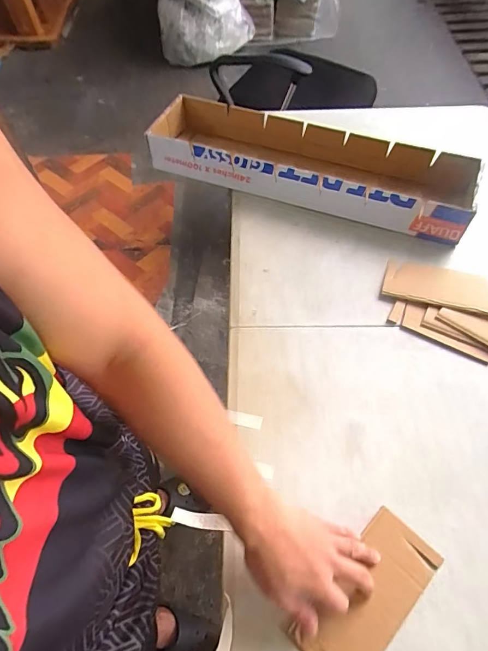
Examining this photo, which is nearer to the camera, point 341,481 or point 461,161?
point 341,481

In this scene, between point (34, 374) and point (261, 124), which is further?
point (261, 124)

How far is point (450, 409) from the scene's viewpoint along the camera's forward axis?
0.570 m

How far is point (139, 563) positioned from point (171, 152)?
755 mm

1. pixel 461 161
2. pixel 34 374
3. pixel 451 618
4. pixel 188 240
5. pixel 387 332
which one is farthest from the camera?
pixel 188 240

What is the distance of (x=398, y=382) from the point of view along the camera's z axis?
0.598 m

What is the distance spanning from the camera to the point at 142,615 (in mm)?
418

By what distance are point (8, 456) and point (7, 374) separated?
5.1cm

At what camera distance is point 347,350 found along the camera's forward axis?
63.5cm

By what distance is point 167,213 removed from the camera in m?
2.038

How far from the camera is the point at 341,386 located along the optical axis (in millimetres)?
599

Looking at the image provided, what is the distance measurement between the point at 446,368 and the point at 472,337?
6.8 cm

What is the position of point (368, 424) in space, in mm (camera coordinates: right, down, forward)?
(176, 139, 566)

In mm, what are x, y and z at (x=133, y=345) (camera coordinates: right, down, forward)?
(-83, 16, 306)

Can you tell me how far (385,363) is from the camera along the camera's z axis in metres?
0.617

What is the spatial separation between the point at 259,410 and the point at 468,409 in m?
0.294

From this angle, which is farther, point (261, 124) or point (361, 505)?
point (261, 124)

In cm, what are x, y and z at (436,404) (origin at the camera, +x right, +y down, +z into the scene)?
(27.4, 11.3, 57.4)

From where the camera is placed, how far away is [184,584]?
1115mm

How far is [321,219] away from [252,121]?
0.285m

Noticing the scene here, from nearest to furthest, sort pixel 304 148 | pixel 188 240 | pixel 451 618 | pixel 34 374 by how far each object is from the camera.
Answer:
pixel 34 374
pixel 451 618
pixel 304 148
pixel 188 240

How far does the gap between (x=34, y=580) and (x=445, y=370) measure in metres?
0.568

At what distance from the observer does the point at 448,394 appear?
58.3 cm
